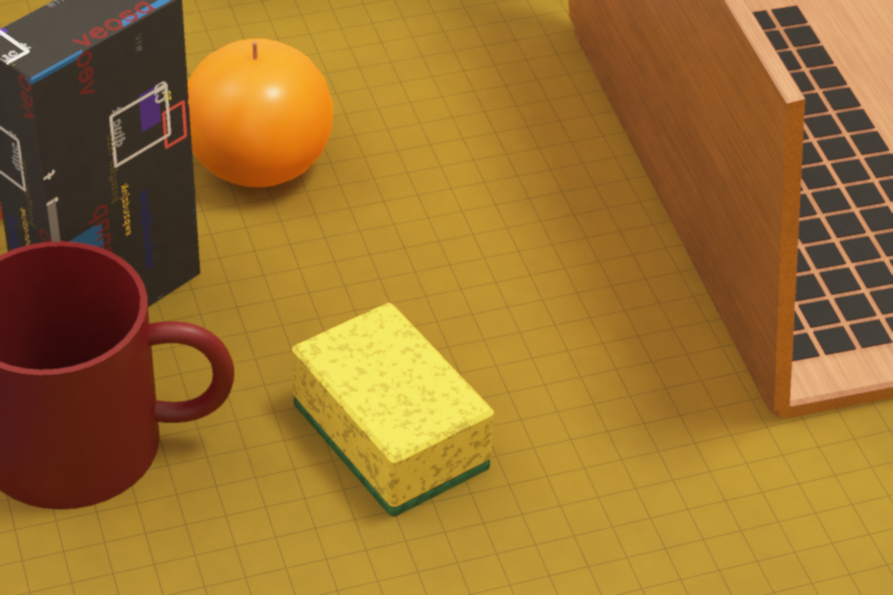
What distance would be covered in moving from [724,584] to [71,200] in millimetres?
341

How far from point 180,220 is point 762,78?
305 millimetres

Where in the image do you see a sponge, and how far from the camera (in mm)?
(392,408), 1003 mm

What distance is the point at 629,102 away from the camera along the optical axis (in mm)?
1177

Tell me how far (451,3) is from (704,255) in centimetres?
26.6

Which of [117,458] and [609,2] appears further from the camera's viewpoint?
[609,2]

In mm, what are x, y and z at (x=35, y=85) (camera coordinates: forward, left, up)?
(957, 176, 91)

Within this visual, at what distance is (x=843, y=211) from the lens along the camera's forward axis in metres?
1.15

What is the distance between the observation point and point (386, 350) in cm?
102.9

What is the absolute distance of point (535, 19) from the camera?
4.191 ft

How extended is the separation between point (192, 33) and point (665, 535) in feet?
1.43

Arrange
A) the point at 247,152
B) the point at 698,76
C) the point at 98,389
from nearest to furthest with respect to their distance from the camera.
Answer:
the point at 98,389, the point at 698,76, the point at 247,152

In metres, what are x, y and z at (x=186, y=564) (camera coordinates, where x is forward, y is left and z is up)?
(0.987, 0.115, -0.118)

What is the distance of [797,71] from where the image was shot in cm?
123.1

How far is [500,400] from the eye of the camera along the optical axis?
3.488ft

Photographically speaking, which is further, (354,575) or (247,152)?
(247,152)

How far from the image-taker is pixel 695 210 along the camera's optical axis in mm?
1100

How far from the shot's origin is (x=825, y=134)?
1191mm

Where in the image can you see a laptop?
(746, 172)
